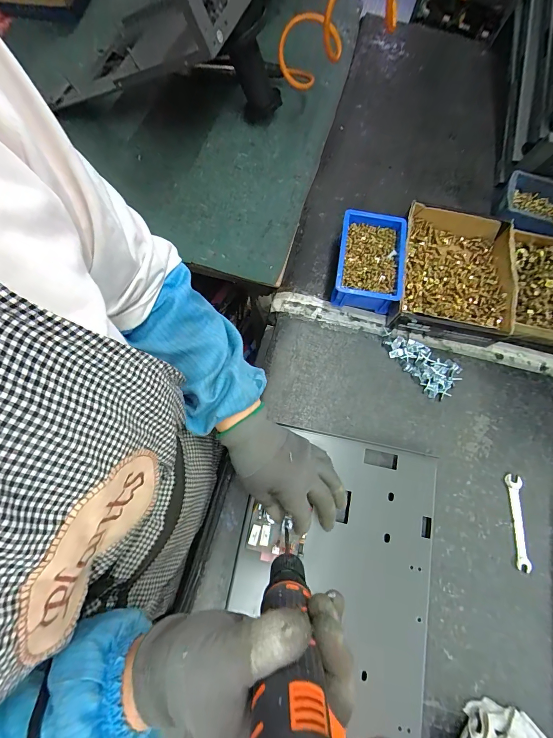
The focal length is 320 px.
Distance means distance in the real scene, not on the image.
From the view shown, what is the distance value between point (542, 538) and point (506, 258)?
423mm

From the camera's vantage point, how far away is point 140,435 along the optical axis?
20.6 cm

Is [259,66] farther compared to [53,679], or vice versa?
[259,66]

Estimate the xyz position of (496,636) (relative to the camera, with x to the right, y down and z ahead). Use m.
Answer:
(0.276, 0.336, 0.404)

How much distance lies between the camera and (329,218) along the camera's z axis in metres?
0.544

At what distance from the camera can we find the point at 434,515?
1.384ft

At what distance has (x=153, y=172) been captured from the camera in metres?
0.587

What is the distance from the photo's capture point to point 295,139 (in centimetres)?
59.1

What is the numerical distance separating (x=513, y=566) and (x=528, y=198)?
1.952 feet

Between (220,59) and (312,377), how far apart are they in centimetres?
56.5

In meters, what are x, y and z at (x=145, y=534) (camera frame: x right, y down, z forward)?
(-0.117, 0.149, 0.288)

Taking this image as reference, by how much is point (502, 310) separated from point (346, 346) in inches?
9.64

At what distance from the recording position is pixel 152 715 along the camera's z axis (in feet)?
0.653

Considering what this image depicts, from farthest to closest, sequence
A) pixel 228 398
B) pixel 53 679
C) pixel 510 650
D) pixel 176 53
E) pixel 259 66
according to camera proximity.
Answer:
pixel 259 66 → pixel 176 53 → pixel 510 650 → pixel 228 398 → pixel 53 679

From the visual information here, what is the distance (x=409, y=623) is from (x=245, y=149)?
0.757 m

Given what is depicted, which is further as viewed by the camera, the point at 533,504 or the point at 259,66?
the point at 259,66

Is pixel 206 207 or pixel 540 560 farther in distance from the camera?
pixel 206 207

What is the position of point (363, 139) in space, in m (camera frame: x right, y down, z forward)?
(0.161, -0.423, 0.592)

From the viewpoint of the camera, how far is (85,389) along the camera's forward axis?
6.69 inches

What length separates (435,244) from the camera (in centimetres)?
53.6

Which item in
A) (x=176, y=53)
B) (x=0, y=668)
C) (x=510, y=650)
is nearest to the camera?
(x=0, y=668)

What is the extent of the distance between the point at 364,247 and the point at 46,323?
1.512ft

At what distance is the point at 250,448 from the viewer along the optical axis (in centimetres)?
34.2
